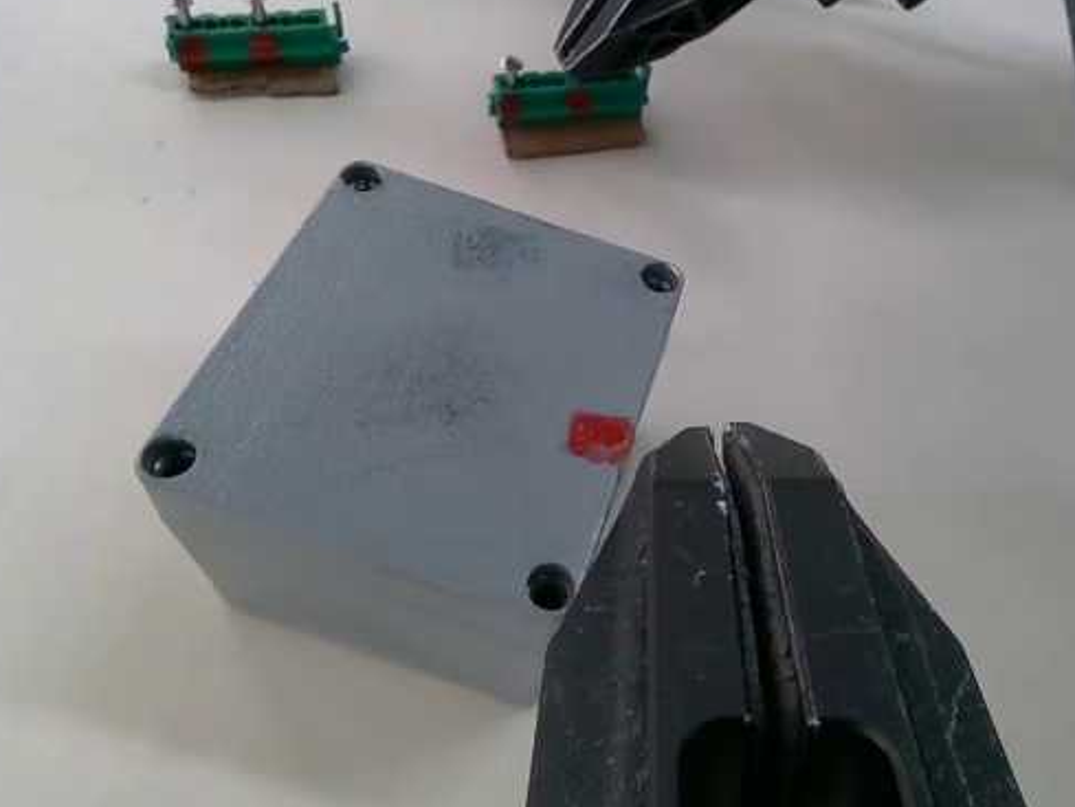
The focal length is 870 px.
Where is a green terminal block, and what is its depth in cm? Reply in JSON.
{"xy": [555, 113], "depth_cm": 25.0}
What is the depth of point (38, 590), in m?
0.164
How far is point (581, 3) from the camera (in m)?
0.249
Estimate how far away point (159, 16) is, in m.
0.257
